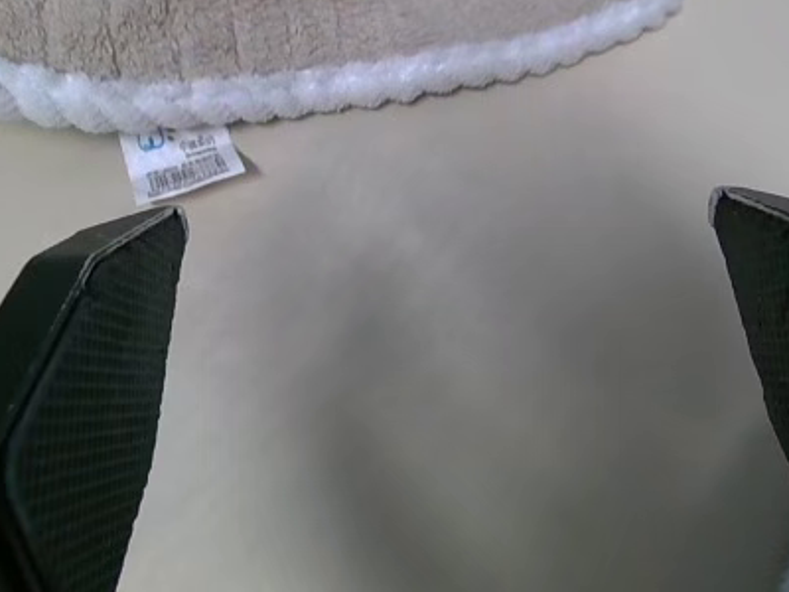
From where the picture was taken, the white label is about 16.8 cm away.
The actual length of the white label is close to 2.3 cm.
